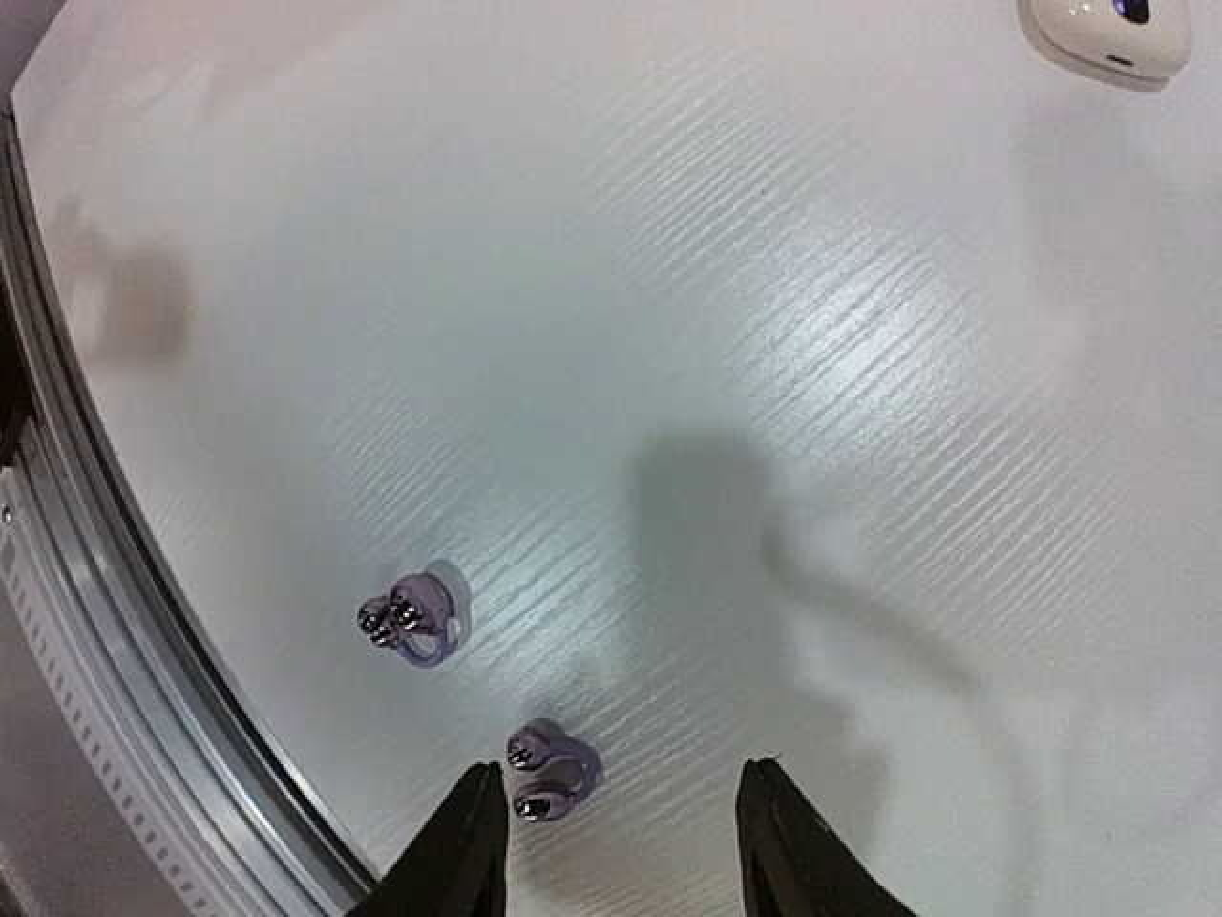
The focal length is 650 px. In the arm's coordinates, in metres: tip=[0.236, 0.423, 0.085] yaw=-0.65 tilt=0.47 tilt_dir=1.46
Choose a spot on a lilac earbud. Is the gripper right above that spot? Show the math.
Lilac earbud: pixel (566, 768)
Spot straight below the gripper: (694, 643)
Offset right in the picture ~ -0.037 m
Offset up in the picture ~ -0.042 m
Picture right, in the arm's axes = (cos(yaw), sin(yaw)) = (cos(-0.65), sin(-0.65)) = (0.796, -0.605)
Picture up, in the arm's axes = (-sin(yaw), cos(yaw)) = (0.605, 0.796)
Move = offset right * picture right + offset up * picture up = -0.037 * (0.796, -0.605) + (-0.042) * (0.605, 0.796) = (-0.055, -0.011) m
Goal = tip + move = (0.236, 0.423) + (-0.055, -0.011) = (0.181, 0.412) m
Length of the move = sqrt((-0.055)**2 + (-0.011)**2) = 0.056 m
Lined up (within 0.02 m)? 0.056 >= 0.02, so no
